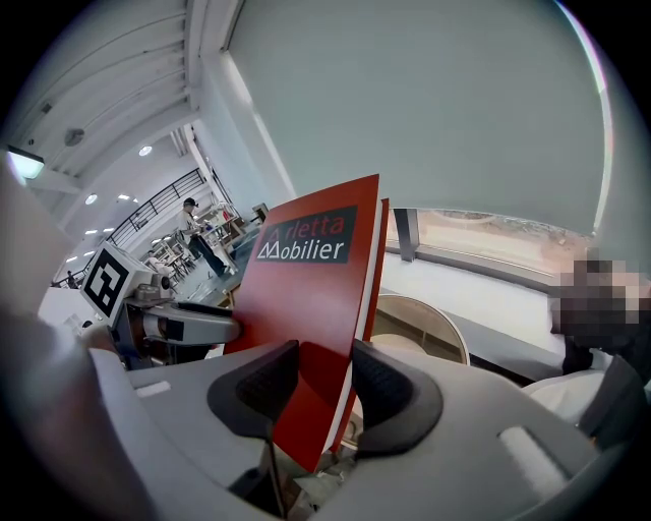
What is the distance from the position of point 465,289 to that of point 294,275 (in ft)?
2.740

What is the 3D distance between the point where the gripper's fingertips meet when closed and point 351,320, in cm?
2.9

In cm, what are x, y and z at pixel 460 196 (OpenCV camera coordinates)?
(50.4, -25.6, 44.2)

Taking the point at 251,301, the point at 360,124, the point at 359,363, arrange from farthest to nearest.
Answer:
1. the point at 360,124
2. the point at 251,301
3. the point at 359,363

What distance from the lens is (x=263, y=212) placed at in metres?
1.451

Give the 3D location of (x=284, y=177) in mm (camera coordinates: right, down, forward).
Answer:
(-362, -763, 1217)

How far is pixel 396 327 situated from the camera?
0.950m

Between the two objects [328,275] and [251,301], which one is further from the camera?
[251,301]

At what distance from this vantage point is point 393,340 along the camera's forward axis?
724 mm

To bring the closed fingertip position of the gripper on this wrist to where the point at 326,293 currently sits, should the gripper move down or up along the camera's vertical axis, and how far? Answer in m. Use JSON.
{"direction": "up", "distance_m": 0.031}

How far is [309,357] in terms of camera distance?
109mm

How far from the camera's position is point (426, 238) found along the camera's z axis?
0.842 meters

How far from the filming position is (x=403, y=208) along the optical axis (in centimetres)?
66.5

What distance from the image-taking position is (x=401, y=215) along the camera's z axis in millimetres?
732

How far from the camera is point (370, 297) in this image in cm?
11.7

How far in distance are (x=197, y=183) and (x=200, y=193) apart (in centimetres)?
45.6

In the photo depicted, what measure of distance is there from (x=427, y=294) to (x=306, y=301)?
0.760 metres

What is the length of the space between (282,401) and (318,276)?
0.316 feet

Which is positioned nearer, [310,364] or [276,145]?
[310,364]

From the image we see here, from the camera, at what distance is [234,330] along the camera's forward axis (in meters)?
0.140

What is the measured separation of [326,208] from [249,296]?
4.83 inches

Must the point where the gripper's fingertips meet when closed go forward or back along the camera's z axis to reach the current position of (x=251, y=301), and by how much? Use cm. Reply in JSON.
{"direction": "forward", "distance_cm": 4.7}

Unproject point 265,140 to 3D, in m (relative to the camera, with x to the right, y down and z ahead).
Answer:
(-0.501, -1.041, 1.041)

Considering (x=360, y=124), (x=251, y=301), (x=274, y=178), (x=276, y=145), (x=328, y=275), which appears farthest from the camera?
(x=274, y=178)

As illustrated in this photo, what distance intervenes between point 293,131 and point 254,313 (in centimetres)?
114.4

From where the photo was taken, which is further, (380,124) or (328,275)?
(380,124)

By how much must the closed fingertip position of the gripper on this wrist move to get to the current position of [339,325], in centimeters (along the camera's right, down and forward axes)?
(1.7, -0.9, 0.1)
